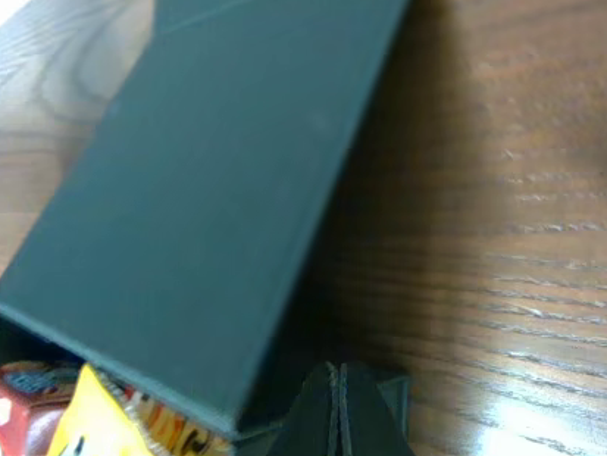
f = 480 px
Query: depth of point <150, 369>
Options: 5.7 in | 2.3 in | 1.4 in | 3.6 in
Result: 5.7 in
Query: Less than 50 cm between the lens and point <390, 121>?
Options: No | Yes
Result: Yes
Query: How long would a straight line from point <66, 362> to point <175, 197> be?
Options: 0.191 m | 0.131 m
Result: 0.131 m
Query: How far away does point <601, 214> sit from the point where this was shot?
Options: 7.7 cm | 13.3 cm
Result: 13.3 cm
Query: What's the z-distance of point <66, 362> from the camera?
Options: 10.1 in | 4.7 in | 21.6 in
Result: 10.1 in
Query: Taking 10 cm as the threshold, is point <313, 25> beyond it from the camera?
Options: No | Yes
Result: Yes
